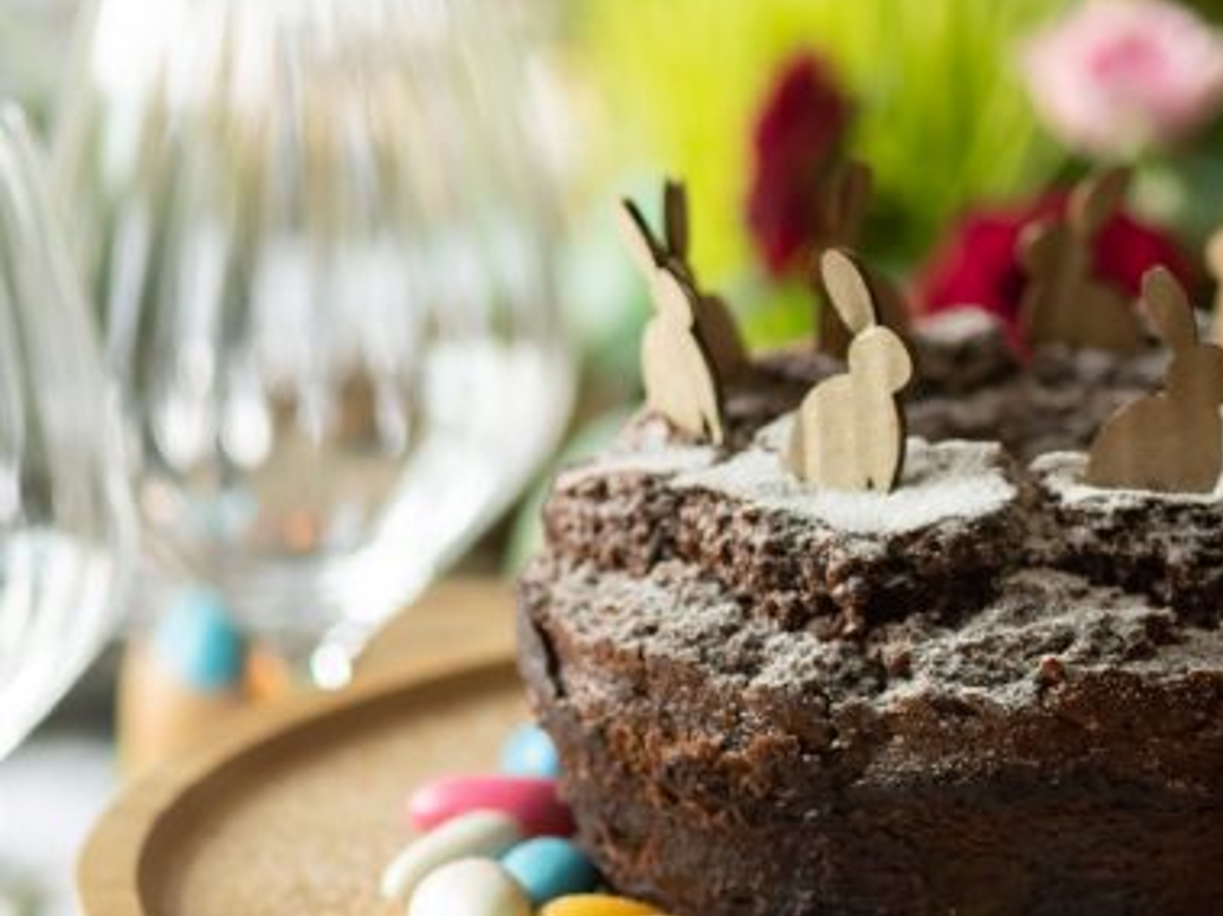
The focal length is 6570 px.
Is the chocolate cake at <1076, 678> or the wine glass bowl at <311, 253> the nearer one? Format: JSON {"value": "chocolate cake"}
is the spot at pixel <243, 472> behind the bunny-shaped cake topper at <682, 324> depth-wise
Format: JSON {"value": true}
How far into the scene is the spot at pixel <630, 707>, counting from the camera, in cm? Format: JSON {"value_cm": 100.2}
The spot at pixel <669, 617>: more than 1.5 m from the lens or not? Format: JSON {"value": false}
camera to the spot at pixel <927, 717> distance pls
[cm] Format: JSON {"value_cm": 97.7}
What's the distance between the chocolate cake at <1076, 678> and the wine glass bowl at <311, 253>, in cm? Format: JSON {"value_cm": 27.0}
